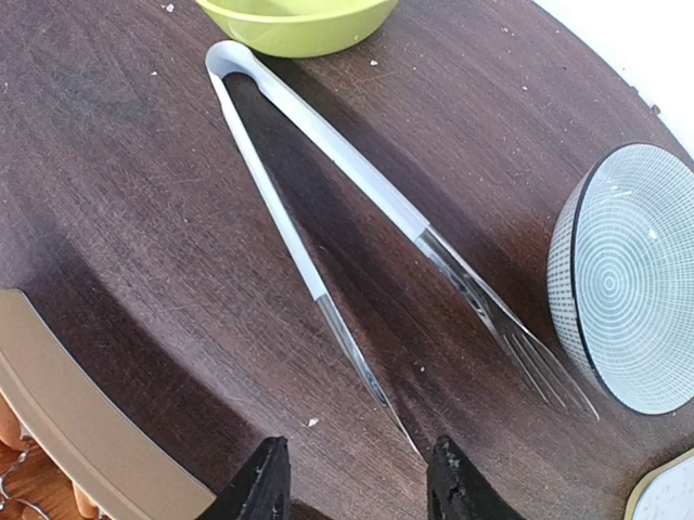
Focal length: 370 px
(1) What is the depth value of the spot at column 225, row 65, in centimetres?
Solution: I'd estimate 16.1 centimetres.
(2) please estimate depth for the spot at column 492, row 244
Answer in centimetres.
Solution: It's about 16.5 centimetres away.
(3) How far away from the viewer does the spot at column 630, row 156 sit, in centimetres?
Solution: 11.6 centimetres, roughly.
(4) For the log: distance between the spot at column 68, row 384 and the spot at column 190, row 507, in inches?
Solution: My estimate is 3.1 inches.
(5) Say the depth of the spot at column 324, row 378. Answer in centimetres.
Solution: That's 15.3 centimetres.
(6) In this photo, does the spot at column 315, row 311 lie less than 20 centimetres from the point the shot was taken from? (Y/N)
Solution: Y
